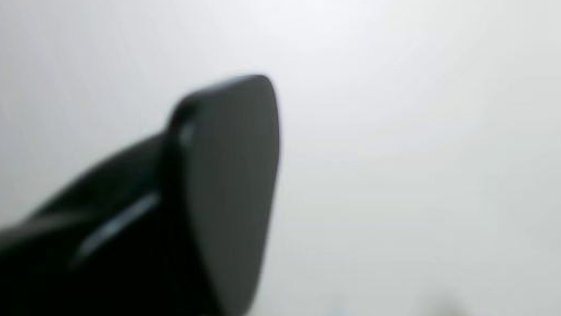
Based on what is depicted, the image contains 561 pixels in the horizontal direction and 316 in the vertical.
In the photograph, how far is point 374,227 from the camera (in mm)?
171

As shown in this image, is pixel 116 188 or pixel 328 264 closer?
pixel 116 188

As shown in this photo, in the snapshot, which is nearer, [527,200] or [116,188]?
[116,188]

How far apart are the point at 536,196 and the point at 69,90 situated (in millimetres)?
137

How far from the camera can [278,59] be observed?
0.591ft

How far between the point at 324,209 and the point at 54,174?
70 mm

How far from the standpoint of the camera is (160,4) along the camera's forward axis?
182mm

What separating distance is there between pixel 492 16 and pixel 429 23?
0.022 meters

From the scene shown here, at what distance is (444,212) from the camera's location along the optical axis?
17.2 centimetres

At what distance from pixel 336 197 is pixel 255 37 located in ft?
0.173

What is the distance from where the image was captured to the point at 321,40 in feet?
0.596

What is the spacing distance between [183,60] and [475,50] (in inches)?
3.48

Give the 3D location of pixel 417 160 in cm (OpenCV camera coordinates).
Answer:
(4.1, 0.1, 17.5)

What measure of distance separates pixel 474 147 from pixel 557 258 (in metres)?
0.044

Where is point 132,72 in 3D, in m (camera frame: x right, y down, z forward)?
(-0.038, -0.024, 0.178)

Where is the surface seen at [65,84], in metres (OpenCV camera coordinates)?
(-0.055, -0.020, 0.178)

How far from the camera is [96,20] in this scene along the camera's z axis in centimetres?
18.1

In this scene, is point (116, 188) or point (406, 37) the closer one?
point (116, 188)

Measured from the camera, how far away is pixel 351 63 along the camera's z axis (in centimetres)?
18.0

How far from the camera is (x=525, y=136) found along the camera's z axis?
177mm

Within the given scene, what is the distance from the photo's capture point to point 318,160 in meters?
0.174
